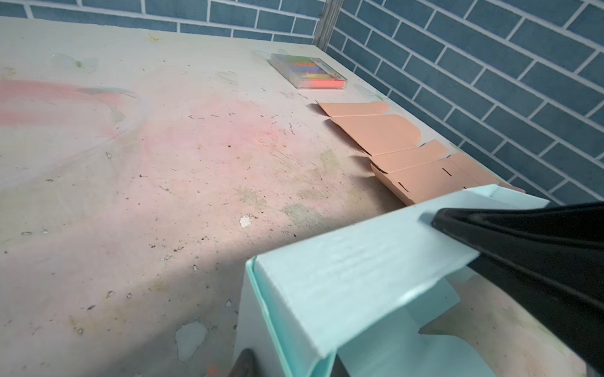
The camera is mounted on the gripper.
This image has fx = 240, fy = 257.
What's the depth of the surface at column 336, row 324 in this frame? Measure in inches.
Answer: 2.6 in.
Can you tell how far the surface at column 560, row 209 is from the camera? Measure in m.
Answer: 0.108 m.
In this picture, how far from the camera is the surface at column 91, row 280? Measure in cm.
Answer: 14.5 cm.
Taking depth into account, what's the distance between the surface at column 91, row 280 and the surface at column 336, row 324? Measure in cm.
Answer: 16.8 cm.
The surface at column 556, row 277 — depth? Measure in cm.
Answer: 8.3 cm.
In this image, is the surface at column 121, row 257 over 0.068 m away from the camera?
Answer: Yes.
